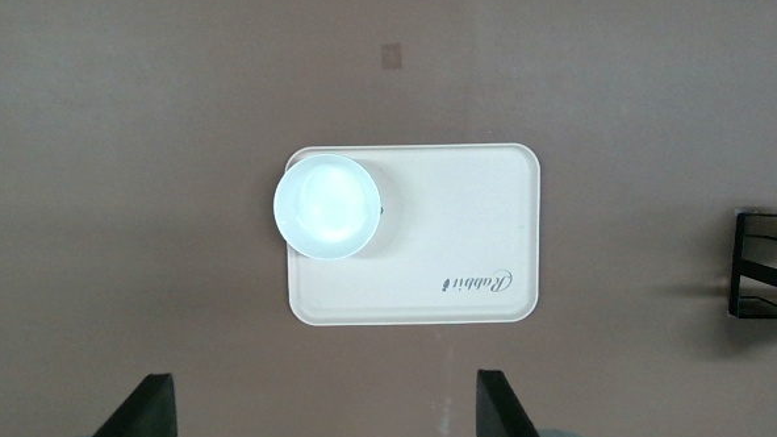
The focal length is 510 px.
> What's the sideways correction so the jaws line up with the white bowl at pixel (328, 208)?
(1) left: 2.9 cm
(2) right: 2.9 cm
(1)
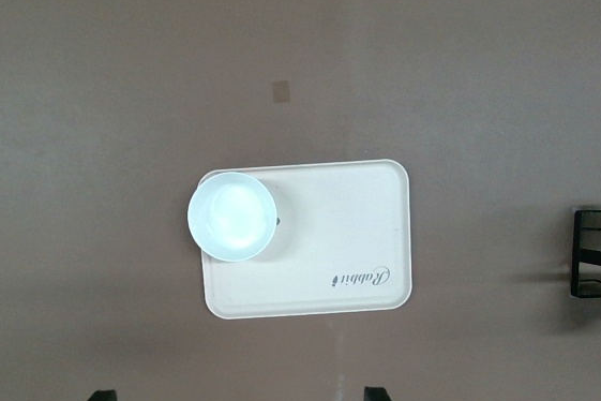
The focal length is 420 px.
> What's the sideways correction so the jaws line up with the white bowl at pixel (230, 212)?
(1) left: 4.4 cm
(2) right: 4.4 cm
(1)
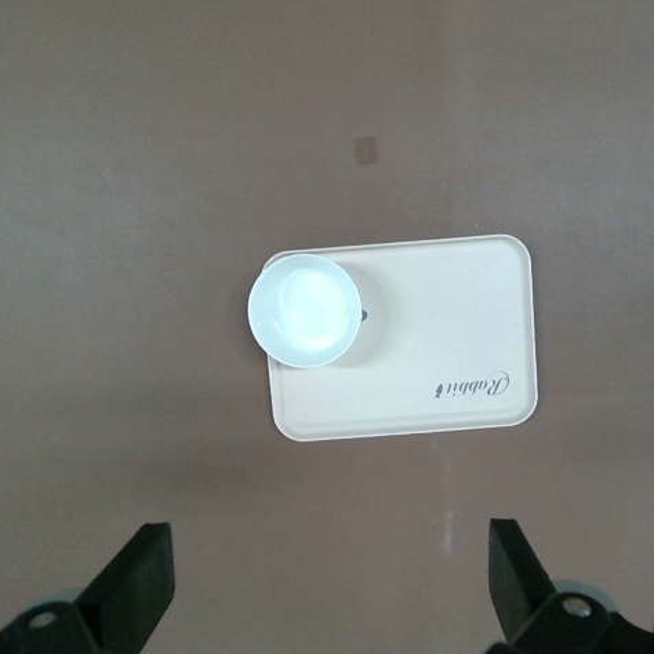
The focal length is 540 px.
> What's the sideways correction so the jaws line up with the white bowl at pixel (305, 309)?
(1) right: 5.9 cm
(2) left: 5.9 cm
(2)
